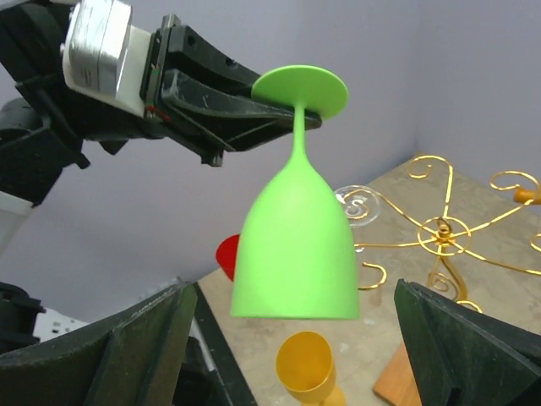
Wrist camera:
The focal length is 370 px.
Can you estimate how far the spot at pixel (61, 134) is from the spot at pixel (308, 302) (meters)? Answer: About 0.250 m.
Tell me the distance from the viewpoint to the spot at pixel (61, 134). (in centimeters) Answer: About 31.0 cm.
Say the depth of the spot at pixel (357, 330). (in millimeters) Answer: About 677 mm.
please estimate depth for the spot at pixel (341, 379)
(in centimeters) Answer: About 62.0 cm.
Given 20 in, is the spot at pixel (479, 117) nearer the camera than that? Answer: No.
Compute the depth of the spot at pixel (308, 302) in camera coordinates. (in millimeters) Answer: About 183 mm.
